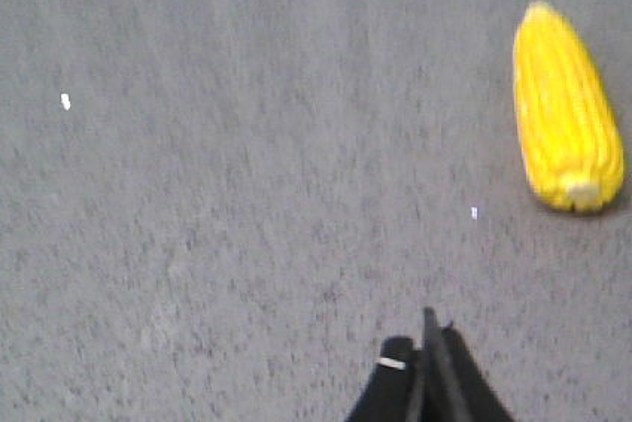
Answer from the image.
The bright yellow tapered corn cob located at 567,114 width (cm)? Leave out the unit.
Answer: 5.1
